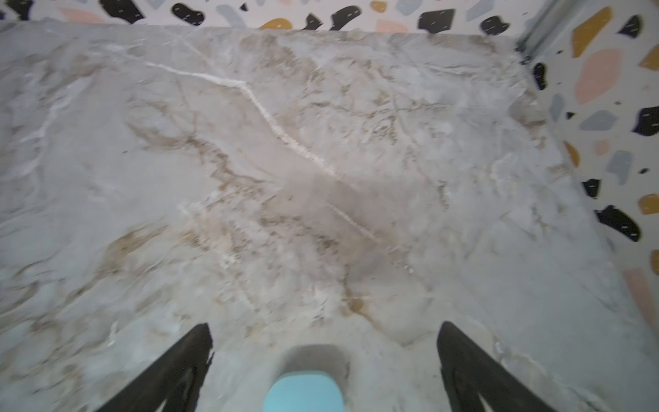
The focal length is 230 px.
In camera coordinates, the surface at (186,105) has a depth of 29.8 centimetres.
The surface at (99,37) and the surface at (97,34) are 0.8 centimetres apart.
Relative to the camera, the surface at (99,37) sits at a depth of 34.0 centimetres.
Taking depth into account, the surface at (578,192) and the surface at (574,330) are 15.1 centimetres apart.
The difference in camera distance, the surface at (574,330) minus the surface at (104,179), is -4.0 centimetres.
